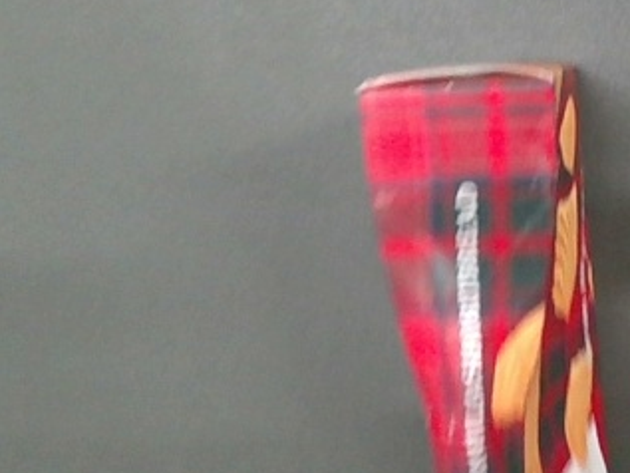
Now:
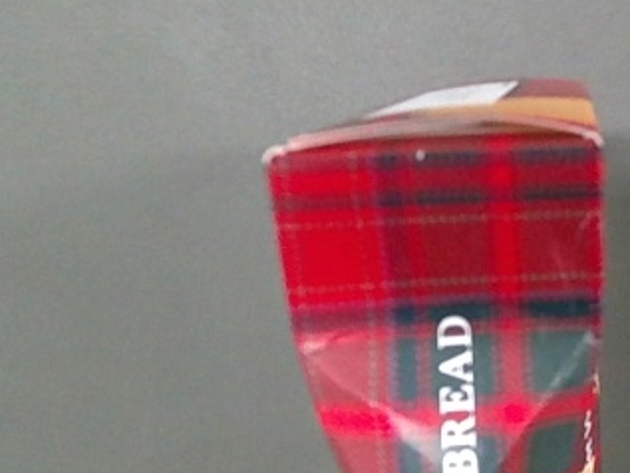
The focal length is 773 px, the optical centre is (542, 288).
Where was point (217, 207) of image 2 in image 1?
[244, 215]
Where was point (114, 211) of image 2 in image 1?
[131, 225]
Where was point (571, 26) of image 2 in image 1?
out of view
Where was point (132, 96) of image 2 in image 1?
[144, 91]
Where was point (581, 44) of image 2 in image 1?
out of view
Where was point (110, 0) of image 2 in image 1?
out of view
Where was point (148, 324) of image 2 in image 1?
[173, 353]
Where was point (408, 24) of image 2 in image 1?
out of view
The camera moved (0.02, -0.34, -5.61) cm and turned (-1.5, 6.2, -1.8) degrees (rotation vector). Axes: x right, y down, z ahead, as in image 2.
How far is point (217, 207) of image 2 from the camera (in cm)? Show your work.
In image 1: (244, 215)
Lens distortion: small
With the camera's turn undone = (244, 215) rotated by (1.5, -6.2, 1.8) degrees = (145, 179)
Disparity in x = 145 − 217 = -72 px
Pixels from centre = 145 − 542 = -397 px
Depth = (focal length × move right − pixels from centre × move ahead) ÷ disparity = (773 × 0.02 − (-397) × (-5.61)) ÷ (-72) = (15.46 − 2227.17) ÷ (-72) = -2211.71 ÷ (-72) = 30.7 cm
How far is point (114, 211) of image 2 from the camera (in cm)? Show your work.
In image 1: (131, 225)
Lens distortion: small
With the camera's turn undone = (131, 225) rotated by (1.5, -6.2, 1.8) degrees = (18, 184)
Disparity in x = 18 − 114 = -96 px
Pixels from centre = 18 − 542 = -524 px
Depth = (focal length × move right − pixels from centre × move ahead) ÷ disparity = (773 × 0.02 − (-524) × (-5.61)) ÷ (-96) = (15.46 − 2939.64) ÷ (-96) = -2924.18 ÷ (-96) = 30.5 cm
